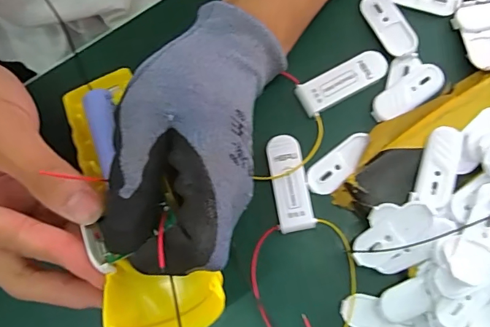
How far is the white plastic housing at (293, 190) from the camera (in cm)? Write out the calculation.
Edges: (280, 135), (299, 231)
Real size ≈ 5.9 cm
Apparent size = √((299 - 280)² + (231 - 135)²) = 98 px
Focal length ≈ 450 px
Distance = focal length × real size / apparent size = 450 × 5.9 / 98 = 27.1 cm
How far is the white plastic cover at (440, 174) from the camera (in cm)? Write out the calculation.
Edges: (453, 128), (432, 212)
Real size ≈ 5.0 cm
Apparent size = √((453 - 432)² + (212 - 128)²) = 87 px
Distance = focal length × real size / apparent size = 450 × 5.0 / 87 = 25.9 cm
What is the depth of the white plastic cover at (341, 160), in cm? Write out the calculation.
Edges: (308, 186), (368, 139)
Real size ≈ 4.7 cm
Apparent size = √((368 - 308)² + (186 - 139)²) = 76 px
Distance = focal length × real size / apparent size = 450 × 4.7 / 76 = 27.8 cm
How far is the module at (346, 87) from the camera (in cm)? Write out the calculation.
Edges: (301, 103), (386, 60)
Real size ≈ 6.0 cm
Apparent size = √((386 - 301)² + (103 - 60)²) = 95 px
Distance = focal length × real size / apparent size = 450 × 6.0 / 95 = 28.4 cm
